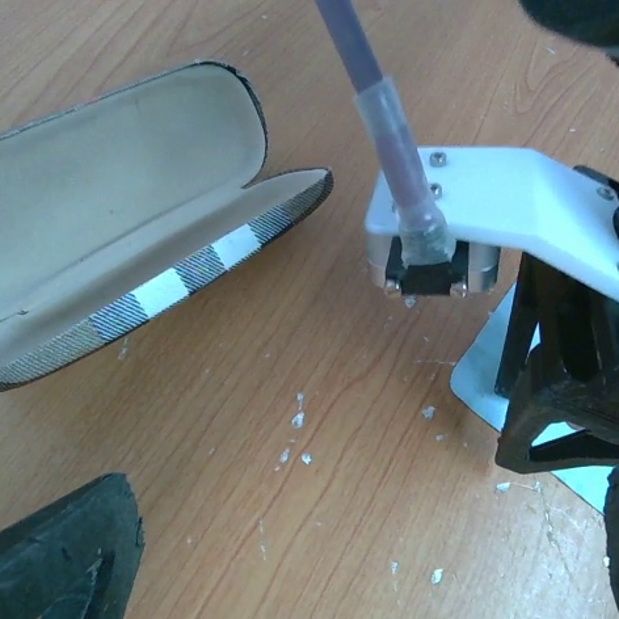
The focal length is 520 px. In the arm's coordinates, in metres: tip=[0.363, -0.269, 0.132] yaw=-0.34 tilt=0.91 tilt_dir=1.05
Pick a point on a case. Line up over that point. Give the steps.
Case: pixel (99, 213)
Spot straight below the gripper: (298, 538)
Gap right in the image: about -0.097 m
Gap up in the image: about 0.127 m
Image right, in the arm's axes = (cos(yaw), sin(yaw)) = (cos(-0.34), sin(-0.34)) = (0.943, -0.333)
Image up, in the arm's axes = (-sin(yaw), cos(yaw)) = (0.333, 0.943)
Move = gap right * image right + gap up * image up = -0.097 * (0.943, -0.333) + 0.127 * (0.333, 0.943) = (-0.049, 0.152) m
Goal = tip + move = (0.363, -0.269) + (-0.049, 0.152) = (0.314, -0.117) m
Length of the move = sqrt((-0.049)^2 + 0.152^2) = 0.160 m
Lined up to begin with (within 0.02 m)? 0.160 >= 0.02, so no
